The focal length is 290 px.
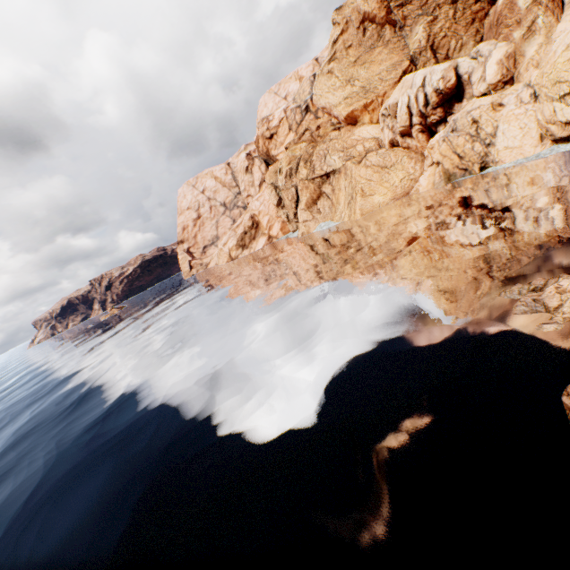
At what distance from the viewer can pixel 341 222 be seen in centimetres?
4408

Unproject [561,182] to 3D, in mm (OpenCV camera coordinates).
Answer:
(16963, -6287, 17627)

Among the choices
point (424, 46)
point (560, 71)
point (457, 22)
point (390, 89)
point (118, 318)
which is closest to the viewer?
point (560, 71)

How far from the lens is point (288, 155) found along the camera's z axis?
54426mm

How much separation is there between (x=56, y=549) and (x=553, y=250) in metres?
20.8

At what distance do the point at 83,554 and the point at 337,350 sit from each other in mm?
10359

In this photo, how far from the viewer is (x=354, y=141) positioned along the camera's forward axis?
47965 millimetres

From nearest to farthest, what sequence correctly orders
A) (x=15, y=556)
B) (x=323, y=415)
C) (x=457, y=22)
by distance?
(x=323, y=415) → (x=15, y=556) → (x=457, y=22)

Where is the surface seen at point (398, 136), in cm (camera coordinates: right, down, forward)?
(1631, -2135, 4137)

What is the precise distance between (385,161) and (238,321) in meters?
35.0

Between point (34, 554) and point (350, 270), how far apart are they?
20.1 meters

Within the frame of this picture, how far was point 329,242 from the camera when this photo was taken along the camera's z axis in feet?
113

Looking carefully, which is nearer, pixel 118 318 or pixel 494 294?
pixel 494 294

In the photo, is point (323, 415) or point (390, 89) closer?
point (323, 415)

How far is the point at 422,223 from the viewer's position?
23.4 metres

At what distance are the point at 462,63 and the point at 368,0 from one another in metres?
15.8

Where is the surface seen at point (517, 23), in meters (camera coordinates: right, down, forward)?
(21.89, -24.59, 27.05)

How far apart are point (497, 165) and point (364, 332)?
28.2 meters

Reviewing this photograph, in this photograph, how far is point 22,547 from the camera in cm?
1011

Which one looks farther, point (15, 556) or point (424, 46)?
point (424, 46)

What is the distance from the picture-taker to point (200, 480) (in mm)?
9071

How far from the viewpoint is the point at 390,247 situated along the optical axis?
2162cm

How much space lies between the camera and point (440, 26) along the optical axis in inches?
1391
